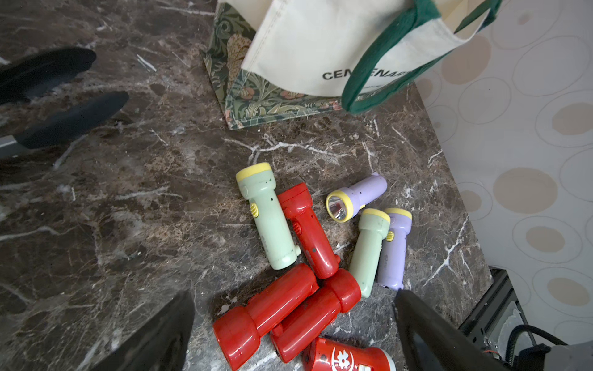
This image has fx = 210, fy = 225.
What's the distance between the spot at (x=498, y=85) and the spot at (x=315, y=25) in m? Use a full sentence.
A string stretched from the spot at (x=498, y=85) to the spot at (x=315, y=25) would measure 0.584 metres.
From where this photo was taken, how far away is the spot at (x=143, y=49) in m? Use a full sentence.
The spot at (x=143, y=49) is at a depth of 0.264 metres.
Determine whether the spot at (x=315, y=25) is located at a distance greater than 0.3 metres from the camera.
no
Is the camera closer to the spot at (x=181, y=178) than to the spot at (x=130, y=244)?
no
